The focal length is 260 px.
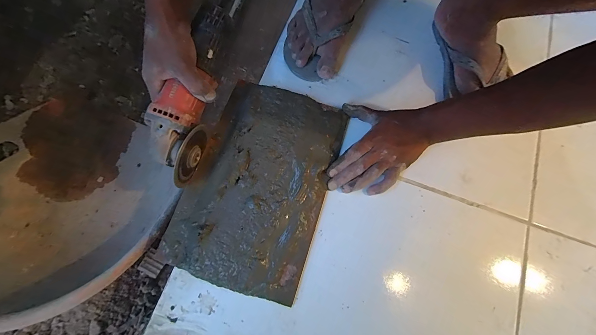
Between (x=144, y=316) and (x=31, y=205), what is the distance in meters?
0.34

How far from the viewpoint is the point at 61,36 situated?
63.3cm

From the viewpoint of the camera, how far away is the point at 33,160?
0.55 metres

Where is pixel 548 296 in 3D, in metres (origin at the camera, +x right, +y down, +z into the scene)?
(0.373, 0.192, 0.389)

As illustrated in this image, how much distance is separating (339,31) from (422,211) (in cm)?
33.1

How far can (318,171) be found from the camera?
1.331ft

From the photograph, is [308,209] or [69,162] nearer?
[308,209]

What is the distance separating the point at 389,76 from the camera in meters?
0.48

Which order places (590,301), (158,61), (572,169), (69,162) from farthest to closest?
(69,162) > (572,169) > (590,301) > (158,61)

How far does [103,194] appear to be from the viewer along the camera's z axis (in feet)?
1.82

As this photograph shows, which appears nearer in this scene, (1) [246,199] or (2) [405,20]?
(1) [246,199]

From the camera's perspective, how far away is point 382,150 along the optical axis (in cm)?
39.8

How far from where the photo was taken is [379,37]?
0.51m

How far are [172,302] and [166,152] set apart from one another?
0.21m

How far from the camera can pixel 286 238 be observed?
38.1 centimetres

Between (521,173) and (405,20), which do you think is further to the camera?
(405,20)

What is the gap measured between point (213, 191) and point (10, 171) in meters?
0.49

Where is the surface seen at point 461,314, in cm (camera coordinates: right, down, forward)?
(24.3, 21.9, 38.9)

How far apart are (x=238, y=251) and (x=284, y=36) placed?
391 mm

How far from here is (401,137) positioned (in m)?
0.40

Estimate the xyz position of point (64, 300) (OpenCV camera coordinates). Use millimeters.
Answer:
(-324, 185, 363)

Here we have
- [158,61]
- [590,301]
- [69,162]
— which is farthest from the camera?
[69,162]

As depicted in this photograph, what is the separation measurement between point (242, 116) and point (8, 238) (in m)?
0.52
